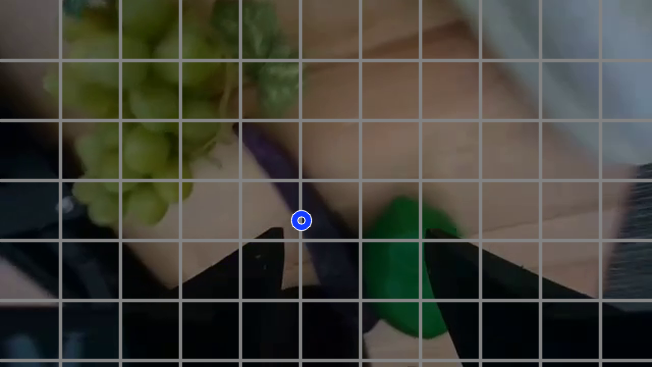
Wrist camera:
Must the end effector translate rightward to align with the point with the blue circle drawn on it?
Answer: No
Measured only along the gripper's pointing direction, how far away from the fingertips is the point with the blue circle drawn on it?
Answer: 9.3cm
